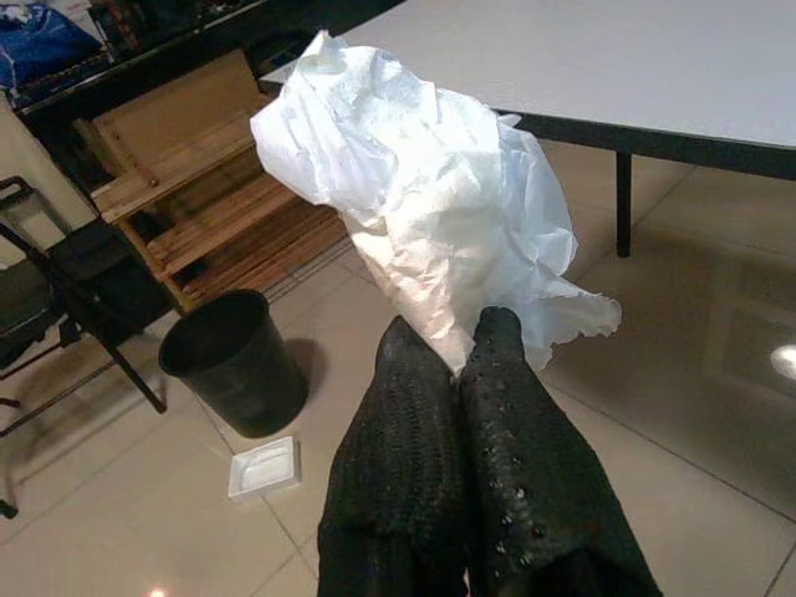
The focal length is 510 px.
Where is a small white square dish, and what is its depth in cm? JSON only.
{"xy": [263, 468], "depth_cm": 101.7}
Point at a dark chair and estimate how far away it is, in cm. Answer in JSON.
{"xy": [76, 312], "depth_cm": 114.6}
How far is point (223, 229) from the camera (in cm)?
131.3
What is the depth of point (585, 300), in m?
0.116
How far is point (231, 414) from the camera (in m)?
1.035
